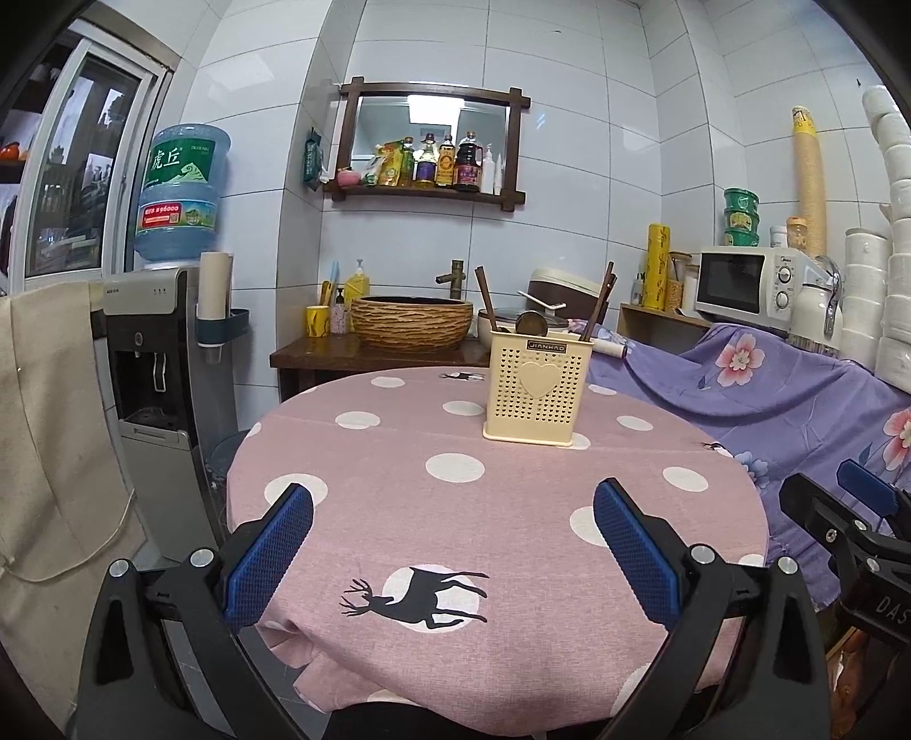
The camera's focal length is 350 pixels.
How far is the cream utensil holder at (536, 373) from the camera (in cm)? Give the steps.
Real size ≈ 12.7 cm
Edges: (490, 382), (581, 391)
Apparent size = √((581 - 490)² + (391 - 382)²) = 91 px
Distance from the camera = focal length × real size / apparent size = 350 × 12.7 / 91 = 48.8 cm
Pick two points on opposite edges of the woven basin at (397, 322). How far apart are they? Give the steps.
Real size ≈ 34.6 cm
Edges: (352, 324), (470, 324)
Apparent size = 470 - 352 = 118 px
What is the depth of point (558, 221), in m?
1.283
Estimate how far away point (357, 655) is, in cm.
16.6
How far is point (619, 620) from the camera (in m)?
0.194
